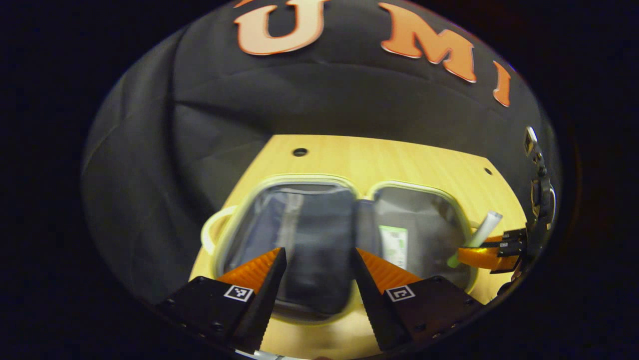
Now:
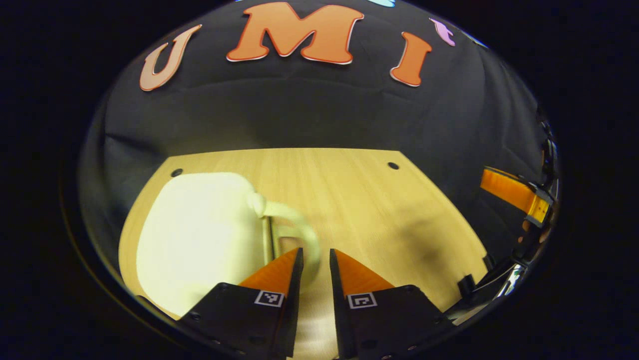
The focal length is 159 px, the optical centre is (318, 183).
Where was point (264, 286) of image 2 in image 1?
on the gripper
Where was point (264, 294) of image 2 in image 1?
on the gripper
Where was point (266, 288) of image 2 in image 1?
on the gripper
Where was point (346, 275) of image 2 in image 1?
on the gripper
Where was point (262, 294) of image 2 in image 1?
on the gripper
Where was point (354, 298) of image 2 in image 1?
on the gripper
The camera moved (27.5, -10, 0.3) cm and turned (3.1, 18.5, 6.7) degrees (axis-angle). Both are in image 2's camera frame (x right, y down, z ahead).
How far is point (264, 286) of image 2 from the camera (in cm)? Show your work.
In image 1: it moves with the camera, so can't triangulate
Depth: about 7.0 cm
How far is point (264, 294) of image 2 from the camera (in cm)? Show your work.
In image 1: it moves with the camera, so can't triangulate
Depth: about 6.0 cm
